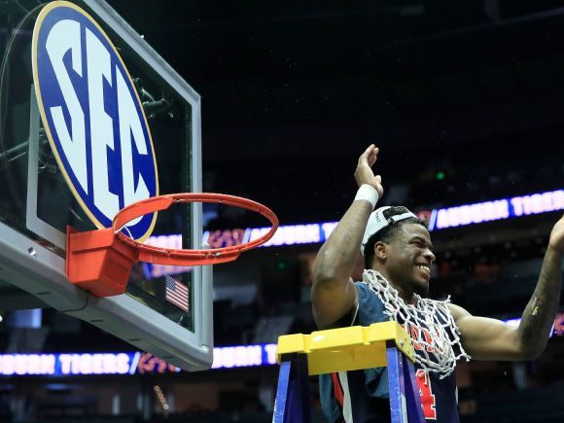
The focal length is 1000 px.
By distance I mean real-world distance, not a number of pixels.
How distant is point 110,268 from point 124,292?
33 centimetres

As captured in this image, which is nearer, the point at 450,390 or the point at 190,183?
the point at 450,390

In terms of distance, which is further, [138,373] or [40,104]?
[138,373]

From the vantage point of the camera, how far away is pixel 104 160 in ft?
15.7

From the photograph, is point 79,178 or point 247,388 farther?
point 247,388

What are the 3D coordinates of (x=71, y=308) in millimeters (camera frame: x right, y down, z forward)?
(-911, 421, 4376)

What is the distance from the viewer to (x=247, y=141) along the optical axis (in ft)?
94.9

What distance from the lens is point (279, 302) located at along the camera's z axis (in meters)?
27.1

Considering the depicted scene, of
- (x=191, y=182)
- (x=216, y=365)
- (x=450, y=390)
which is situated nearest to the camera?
(x=450, y=390)

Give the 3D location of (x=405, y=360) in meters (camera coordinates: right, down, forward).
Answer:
(0.41, 0.50, 3.33)

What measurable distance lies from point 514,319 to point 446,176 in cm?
759

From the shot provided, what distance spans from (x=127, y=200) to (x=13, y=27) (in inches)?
38.3

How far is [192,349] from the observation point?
5.33 meters

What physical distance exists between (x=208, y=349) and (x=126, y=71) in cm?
155

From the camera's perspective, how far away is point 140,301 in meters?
4.93

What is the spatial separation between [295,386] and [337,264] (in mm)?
467

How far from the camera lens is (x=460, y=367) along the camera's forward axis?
27.1m

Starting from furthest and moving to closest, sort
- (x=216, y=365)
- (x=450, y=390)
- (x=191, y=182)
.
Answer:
(x=216, y=365)
(x=191, y=182)
(x=450, y=390)

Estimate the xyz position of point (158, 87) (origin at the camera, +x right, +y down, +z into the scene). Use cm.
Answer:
(-68, -69, 561)

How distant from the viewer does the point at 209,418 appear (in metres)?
23.3

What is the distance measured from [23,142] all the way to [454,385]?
81.9 inches

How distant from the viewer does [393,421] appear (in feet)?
10.2

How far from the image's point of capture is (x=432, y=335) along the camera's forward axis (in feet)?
13.8
